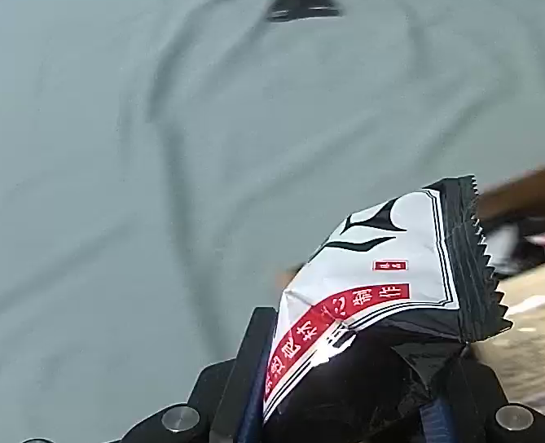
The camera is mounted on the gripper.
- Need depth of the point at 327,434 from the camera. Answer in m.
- ~0.086m.
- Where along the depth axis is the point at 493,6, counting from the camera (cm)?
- ~35.0cm.
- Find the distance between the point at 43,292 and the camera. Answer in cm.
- ~32.6cm.
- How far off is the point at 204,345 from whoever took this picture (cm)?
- ~28.4cm.
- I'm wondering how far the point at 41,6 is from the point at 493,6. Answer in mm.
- ~482mm.
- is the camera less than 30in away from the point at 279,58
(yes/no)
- Yes.
